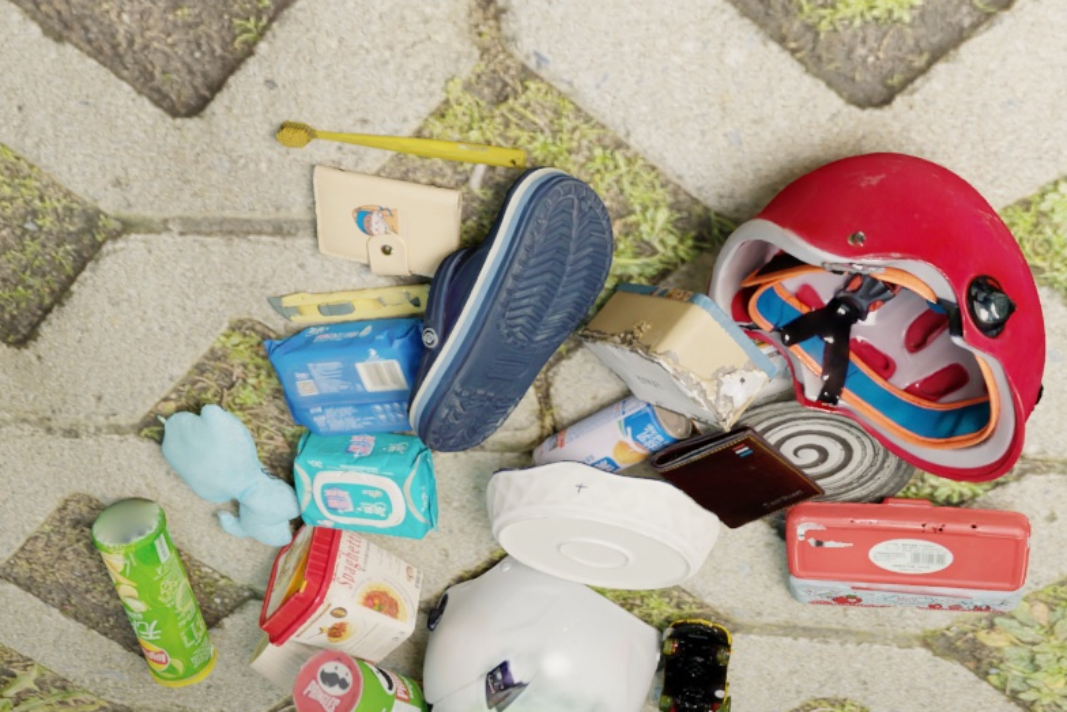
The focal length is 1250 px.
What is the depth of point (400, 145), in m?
0.92
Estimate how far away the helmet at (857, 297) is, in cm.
84.6
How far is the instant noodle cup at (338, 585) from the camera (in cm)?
120.7
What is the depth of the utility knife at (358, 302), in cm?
103.3
